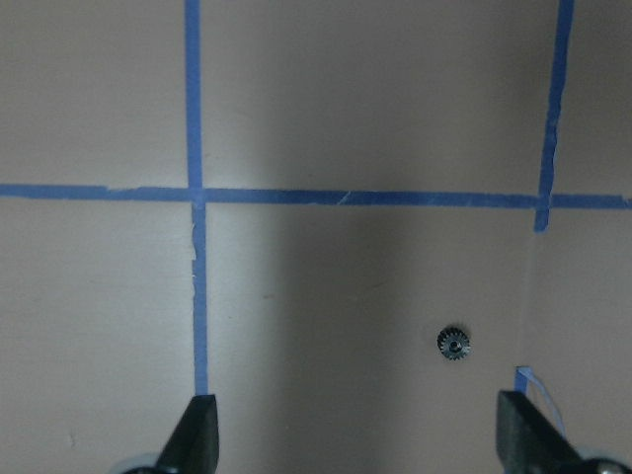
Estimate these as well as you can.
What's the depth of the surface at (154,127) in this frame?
31.6 cm
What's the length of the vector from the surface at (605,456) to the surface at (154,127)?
42.2 cm
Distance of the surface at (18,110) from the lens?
31.5 cm
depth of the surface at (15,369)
35.2 cm
